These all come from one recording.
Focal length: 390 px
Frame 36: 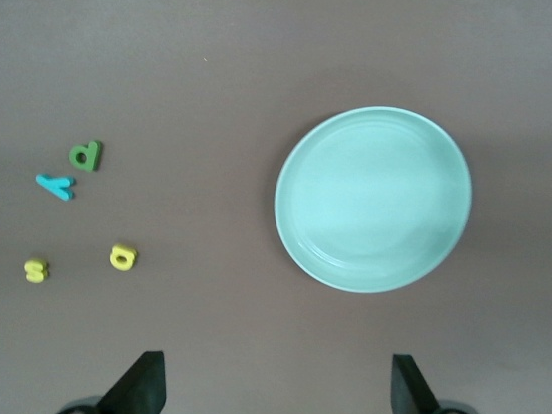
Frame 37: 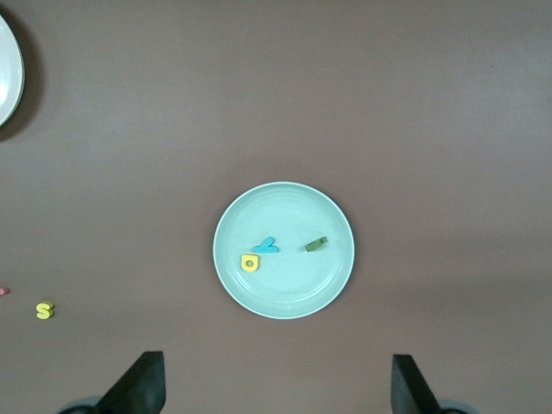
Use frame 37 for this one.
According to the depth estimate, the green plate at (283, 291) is fifty-seven centimetres from the camera.
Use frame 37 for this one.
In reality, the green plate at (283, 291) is twenty centimetres wide.
